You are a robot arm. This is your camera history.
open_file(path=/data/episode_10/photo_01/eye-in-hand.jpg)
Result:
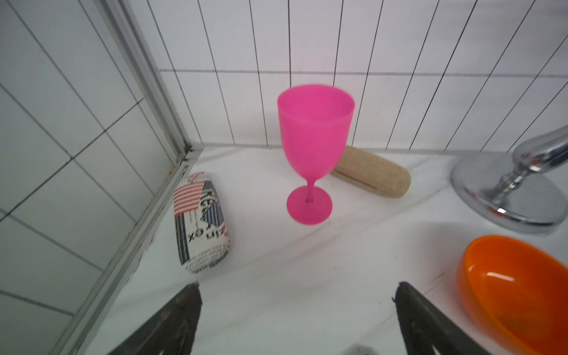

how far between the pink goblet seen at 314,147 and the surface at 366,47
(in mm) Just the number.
232
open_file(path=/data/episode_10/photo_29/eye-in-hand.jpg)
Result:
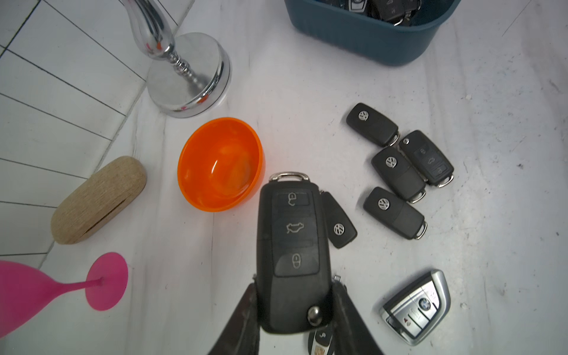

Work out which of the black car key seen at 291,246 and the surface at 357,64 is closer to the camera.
black car key seen at 291,246
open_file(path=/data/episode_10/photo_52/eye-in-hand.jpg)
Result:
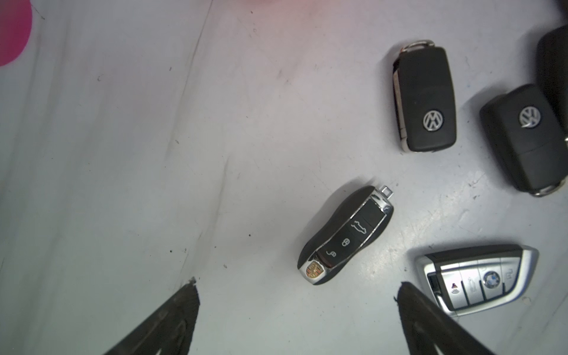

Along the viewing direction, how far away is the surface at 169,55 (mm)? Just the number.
151
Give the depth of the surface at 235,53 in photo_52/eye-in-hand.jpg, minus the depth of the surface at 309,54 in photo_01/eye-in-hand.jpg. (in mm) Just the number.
-187
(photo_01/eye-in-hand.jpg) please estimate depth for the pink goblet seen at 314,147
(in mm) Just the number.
194
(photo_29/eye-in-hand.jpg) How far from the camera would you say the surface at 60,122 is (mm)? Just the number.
311
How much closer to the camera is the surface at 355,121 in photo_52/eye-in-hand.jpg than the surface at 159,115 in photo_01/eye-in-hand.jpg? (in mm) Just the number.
257
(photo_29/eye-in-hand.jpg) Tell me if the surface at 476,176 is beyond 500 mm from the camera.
no
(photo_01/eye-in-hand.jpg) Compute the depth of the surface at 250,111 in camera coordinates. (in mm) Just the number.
412
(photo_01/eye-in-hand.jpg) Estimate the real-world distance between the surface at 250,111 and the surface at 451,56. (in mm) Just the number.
357
